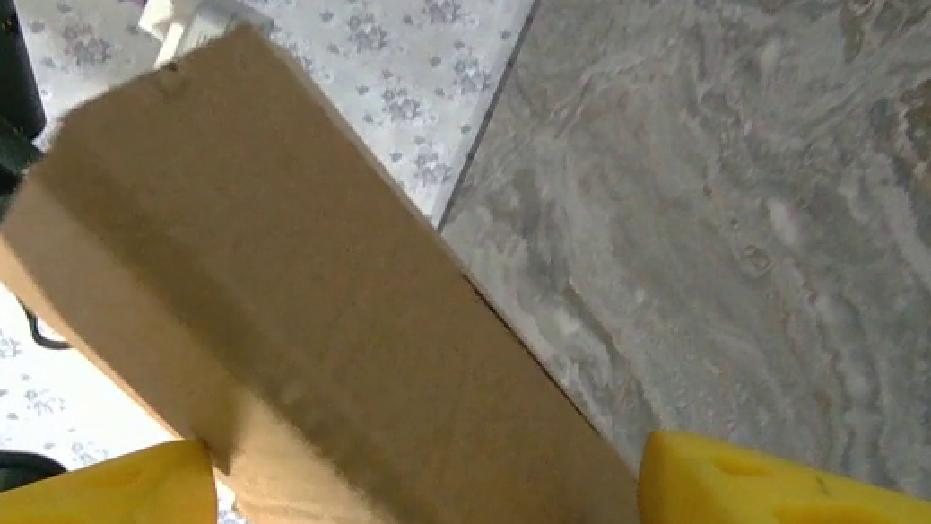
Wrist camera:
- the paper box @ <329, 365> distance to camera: 7.9 cm.
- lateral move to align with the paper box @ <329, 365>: Left by 1.1 cm.
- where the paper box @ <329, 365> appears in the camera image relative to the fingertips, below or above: Above.
